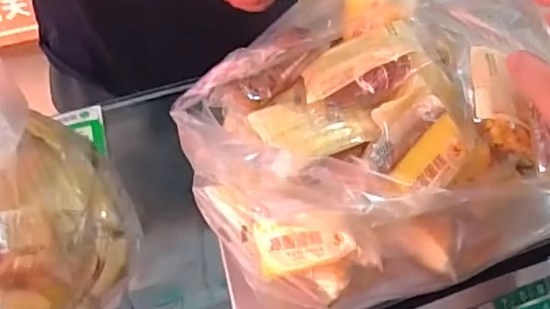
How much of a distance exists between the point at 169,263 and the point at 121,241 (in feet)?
1.359

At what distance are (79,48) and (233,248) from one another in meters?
0.486

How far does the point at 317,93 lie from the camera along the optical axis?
427 mm

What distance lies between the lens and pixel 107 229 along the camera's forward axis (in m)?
0.591

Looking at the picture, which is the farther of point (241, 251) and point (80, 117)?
point (80, 117)

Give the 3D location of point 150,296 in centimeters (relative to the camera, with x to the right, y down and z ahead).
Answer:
(-18.5, 22.4, 89.3)

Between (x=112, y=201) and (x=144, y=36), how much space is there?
0.820 ft

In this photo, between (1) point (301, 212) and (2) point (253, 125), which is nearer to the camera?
(1) point (301, 212)

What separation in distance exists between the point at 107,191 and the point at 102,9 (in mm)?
253

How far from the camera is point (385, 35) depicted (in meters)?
0.439

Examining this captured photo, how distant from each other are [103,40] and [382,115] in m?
0.476

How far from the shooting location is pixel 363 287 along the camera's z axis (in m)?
0.435

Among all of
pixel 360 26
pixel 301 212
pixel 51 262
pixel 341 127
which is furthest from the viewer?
pixel 51 262

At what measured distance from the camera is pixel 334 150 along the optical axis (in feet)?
1.352

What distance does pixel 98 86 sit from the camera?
0.851 metres

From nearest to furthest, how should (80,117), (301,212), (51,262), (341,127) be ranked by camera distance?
(301,212), (341,127), (51,262), (80,117)

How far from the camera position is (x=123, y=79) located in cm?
80.3

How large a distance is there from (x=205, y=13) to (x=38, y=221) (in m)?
0.364

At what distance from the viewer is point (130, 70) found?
0.793 metres

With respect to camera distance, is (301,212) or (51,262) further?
(51,262)

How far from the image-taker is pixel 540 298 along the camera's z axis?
0.464 metres

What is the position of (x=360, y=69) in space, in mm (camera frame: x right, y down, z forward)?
(70, -67, 418)

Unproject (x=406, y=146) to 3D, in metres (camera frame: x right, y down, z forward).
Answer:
(0.103, -0.006, 0.400)
